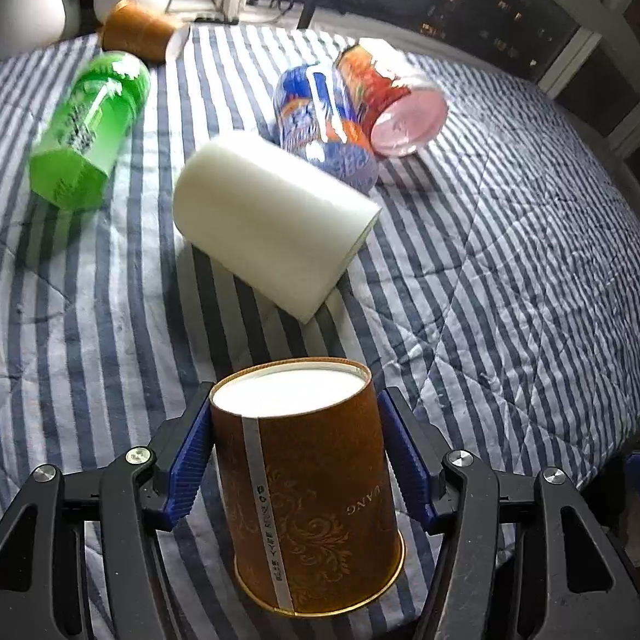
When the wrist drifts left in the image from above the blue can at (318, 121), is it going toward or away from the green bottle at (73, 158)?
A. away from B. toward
B.
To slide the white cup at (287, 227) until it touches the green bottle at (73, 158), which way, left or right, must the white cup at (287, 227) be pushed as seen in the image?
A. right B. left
B.
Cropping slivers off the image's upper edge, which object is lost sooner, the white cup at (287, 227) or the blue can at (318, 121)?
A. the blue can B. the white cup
A.
